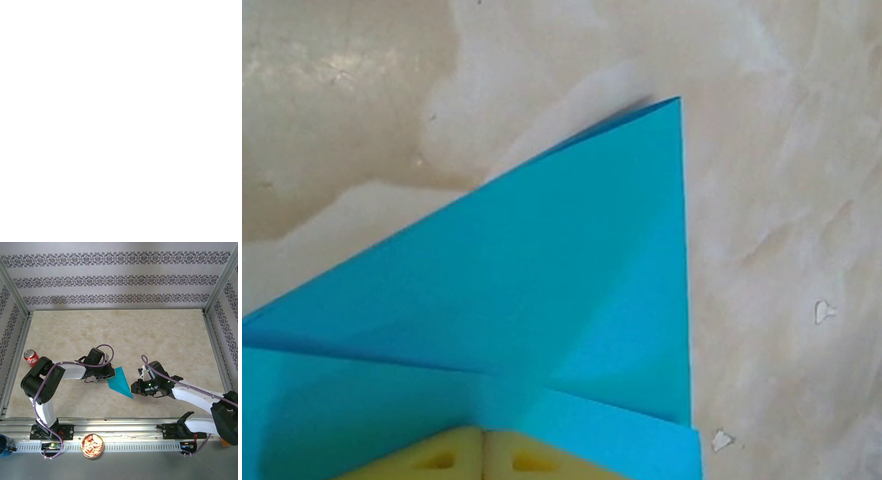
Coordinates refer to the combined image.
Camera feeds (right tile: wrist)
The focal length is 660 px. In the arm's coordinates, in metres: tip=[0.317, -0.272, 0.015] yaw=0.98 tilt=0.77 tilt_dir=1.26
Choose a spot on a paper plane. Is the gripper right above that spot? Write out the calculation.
Paper plane: at (504, 284)
Where the gripper would land: (472, 456)
Error right in the picture ≈ 0.004 m
Error up in the picture ≈ 0.026 m
Picture right, in the arm's axes = (cos(yaw), sin(yaw)) = (cos(0.98), sin(0.98)) = (0.557, 0.830)
Picture up, in the arm's axes = (-sin(yaw), cos(yaw)) = (-0.830, 0.557)
Move = error right × picture right + error up × picture up = 0.004 × (0.557, 0.830) + 0.026 × (-0.830, 0.557) = (-0.019, 0.018) m
New position = tip + move = (0.317, -0.272) + (-0.019, 0.018) = (0.298, -0.254) m
Distance to move = √((-0.019)² + 0.018²) = 0.026 m
Lined up (within 0.02 m)? 0.026 ≥ 0.02, so no
